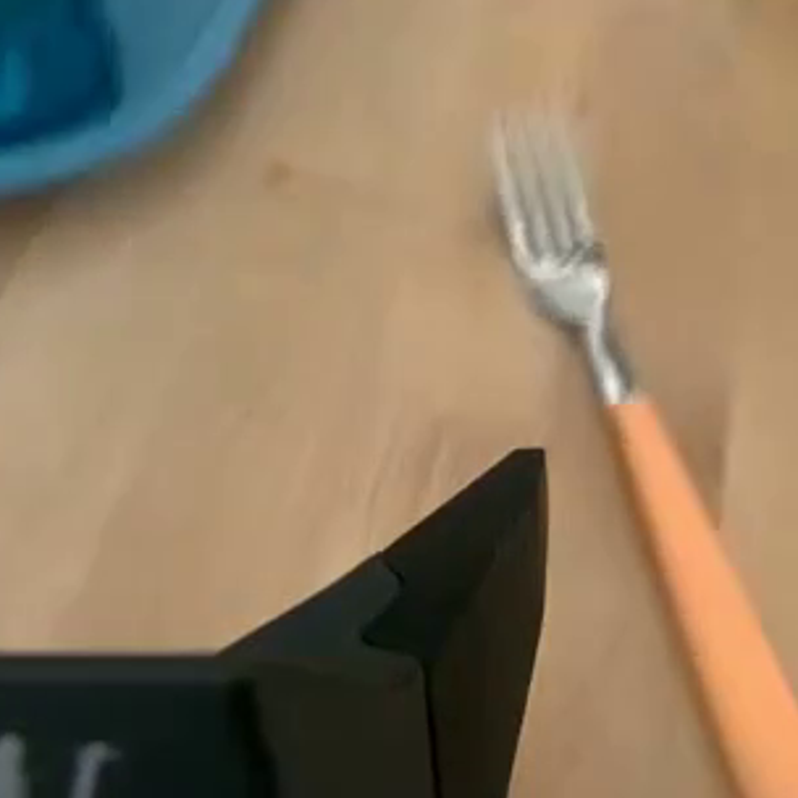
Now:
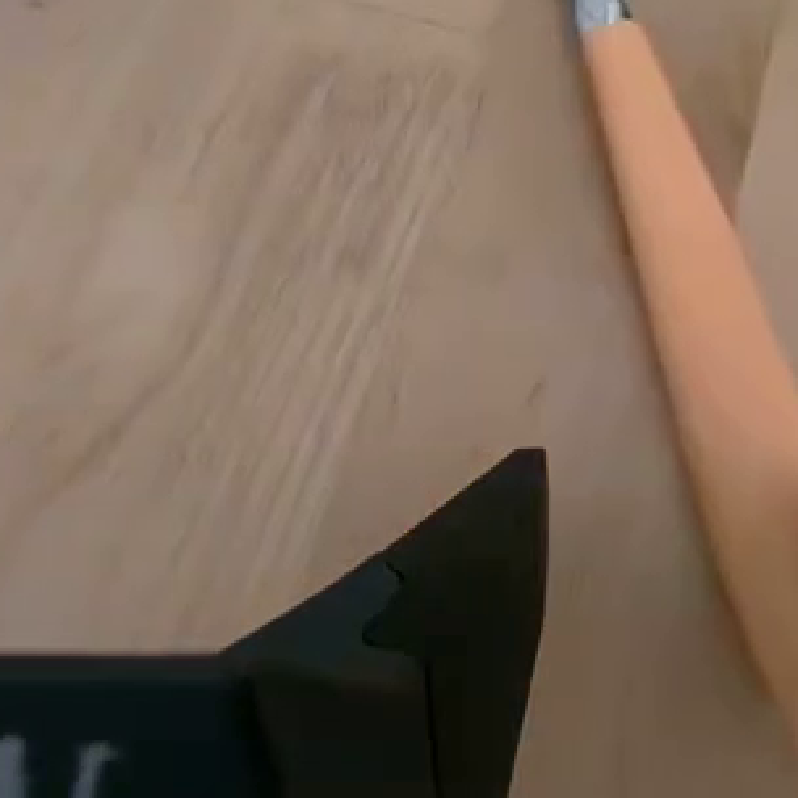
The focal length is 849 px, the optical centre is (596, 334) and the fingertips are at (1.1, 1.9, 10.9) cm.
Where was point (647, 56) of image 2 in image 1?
[654, 426]
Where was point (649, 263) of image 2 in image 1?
[669, 574]
